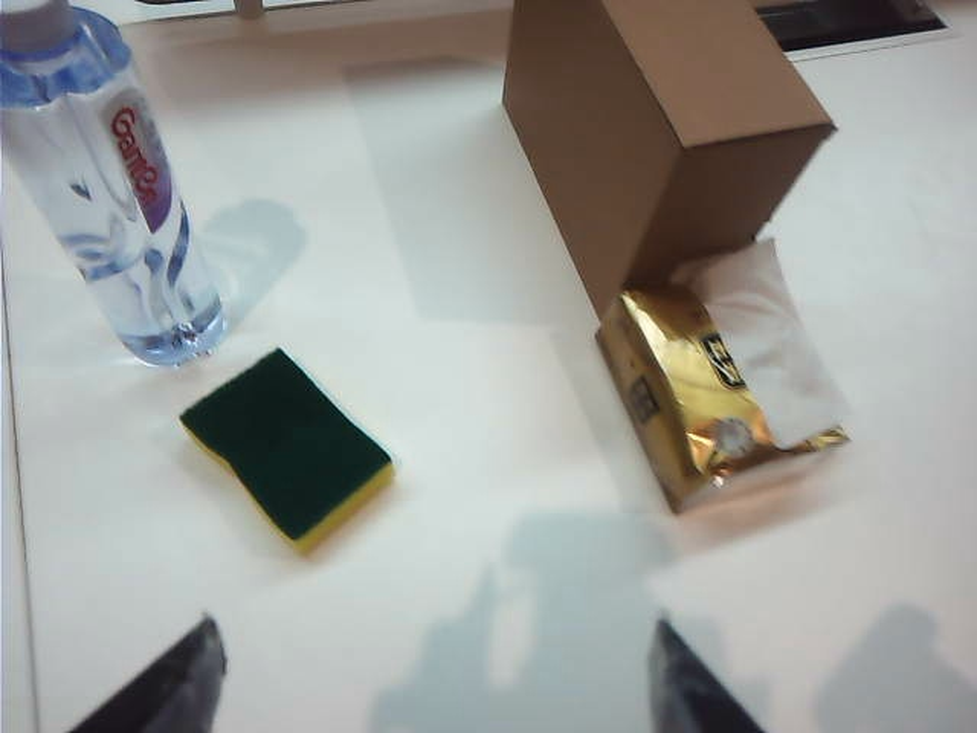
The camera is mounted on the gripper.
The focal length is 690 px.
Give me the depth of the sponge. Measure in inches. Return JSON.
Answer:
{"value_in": 15.4}
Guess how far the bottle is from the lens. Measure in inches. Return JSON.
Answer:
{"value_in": 12.0}
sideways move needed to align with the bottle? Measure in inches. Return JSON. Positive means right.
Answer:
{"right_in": -6.5}
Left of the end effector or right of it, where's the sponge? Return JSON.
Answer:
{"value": "left"}
